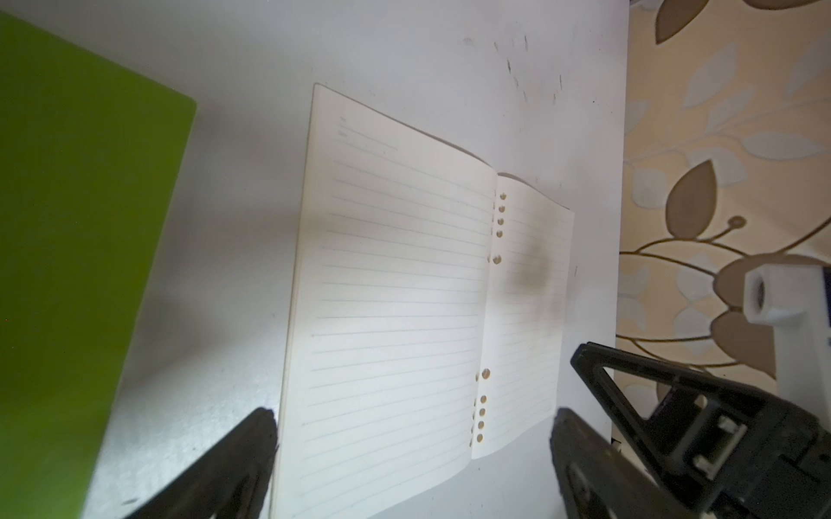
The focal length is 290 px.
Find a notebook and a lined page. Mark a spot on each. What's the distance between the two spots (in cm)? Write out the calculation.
Notebook: pixel (431, 265), depth ~ 18.9 cm
Lined page: pixel (532, 238), depth ~ 27.0 cm
Offset in the image plane ~ 10.1 cm
Depth offset = 27.0 - 18.9 = 8.1 cm
Total distance = sqrt(offset in the image plane**2 + depth offset**2) = sqrt(10.1**2 + 8.1**2) = 12.9 cm
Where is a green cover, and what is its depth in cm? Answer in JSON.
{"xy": [93, 126], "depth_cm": 9.0}
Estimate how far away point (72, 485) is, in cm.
9.1
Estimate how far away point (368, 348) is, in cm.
16.1
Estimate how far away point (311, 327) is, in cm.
13.9
